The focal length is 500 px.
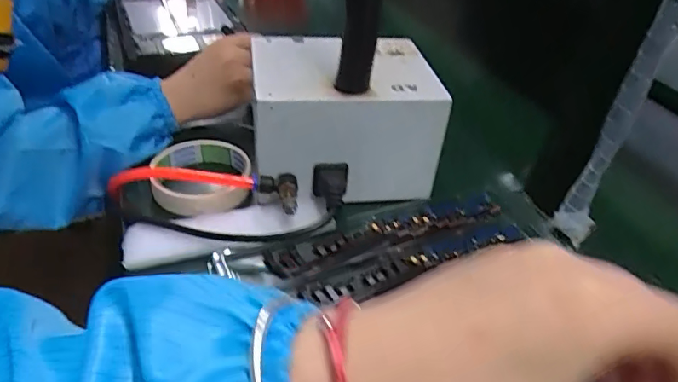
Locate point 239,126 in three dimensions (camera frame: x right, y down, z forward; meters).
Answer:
(-0.104, -0.068, 0.526)

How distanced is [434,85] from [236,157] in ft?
0.635

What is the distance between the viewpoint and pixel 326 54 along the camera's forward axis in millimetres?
424

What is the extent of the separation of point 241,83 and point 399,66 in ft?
0.549

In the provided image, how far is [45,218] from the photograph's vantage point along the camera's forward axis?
0.459 metres

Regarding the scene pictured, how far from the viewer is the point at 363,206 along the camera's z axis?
43.3 centimetres

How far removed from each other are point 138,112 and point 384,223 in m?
0.256

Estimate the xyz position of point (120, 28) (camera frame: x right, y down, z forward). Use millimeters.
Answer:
(-295, -219, 674)

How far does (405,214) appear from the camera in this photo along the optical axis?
43.0cm

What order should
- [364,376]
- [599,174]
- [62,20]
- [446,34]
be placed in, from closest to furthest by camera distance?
[364,376]
[599,174]
[62,20]
[446,34]

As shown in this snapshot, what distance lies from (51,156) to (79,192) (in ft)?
0.130

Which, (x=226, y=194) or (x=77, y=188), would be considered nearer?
(x=226, y=194)

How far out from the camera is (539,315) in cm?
14.9

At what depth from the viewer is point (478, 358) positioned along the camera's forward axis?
15.0 cm

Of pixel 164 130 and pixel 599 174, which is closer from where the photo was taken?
pixel 599 174

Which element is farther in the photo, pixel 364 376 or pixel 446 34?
pixel 446 34

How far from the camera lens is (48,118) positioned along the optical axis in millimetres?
472

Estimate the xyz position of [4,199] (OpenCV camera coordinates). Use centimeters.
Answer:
(-29.1, 0.7, 43.5)

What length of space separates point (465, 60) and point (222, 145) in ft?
3.239

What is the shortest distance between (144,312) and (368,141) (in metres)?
0.262

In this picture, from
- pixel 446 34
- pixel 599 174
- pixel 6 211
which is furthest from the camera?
pixel 446 34

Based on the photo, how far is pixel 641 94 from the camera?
352mm

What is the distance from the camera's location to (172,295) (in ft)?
0.612
